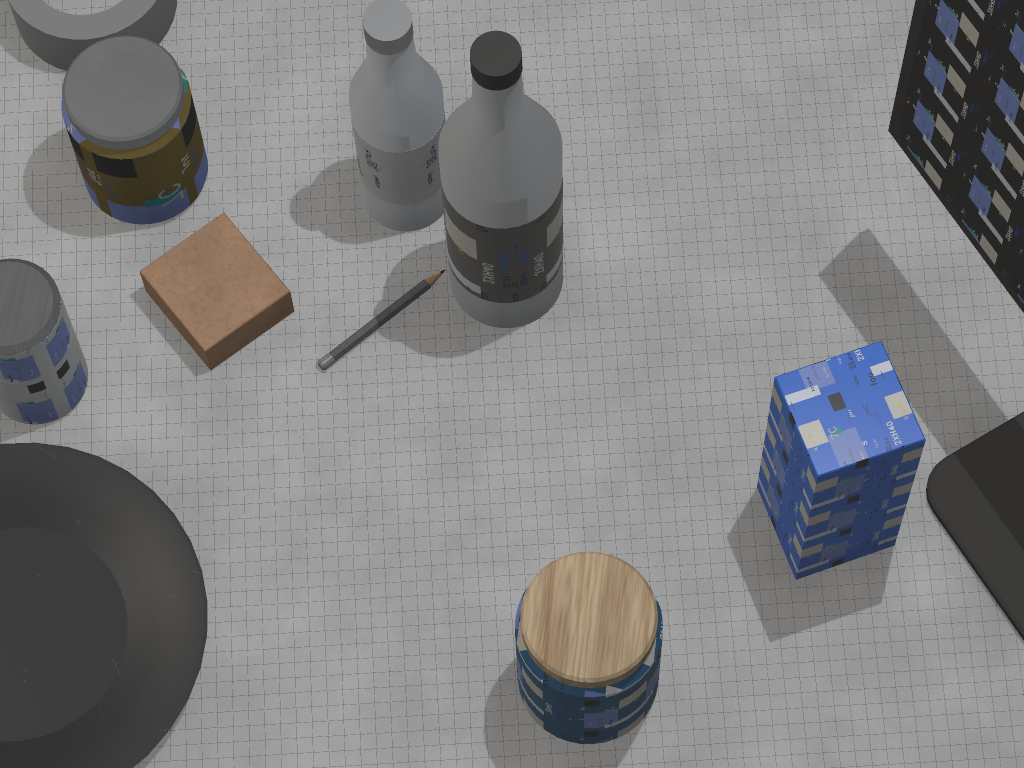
(1) what's the real distance the bottle at x=502, y=193 to the point at x=1002, y=102
Solution: 0.31 m
(2) how far the point at x=132, y=335 from the pencil at x=378, y=321
Solution: 0.16 m
(3) How far back from the lens is the pencil at x=378, y=321?
Solution: 1.95 m
(4) Check whether the distance from the camera to the box at x=838, y=459 is below 0.7 m. Reply YES or NO.
Solution: NO
(5) how far apart the point at x=332, y=365 and the box at x=838, y=459
Solution: 0.39 m
(6) Along the viewing direction, how far away is the bottle at x=502, y=193?
Solution: 1.77 m
(7) Can you tell how far the point at x=1002, y=102 is from the camera?
Solution: 1.67 m
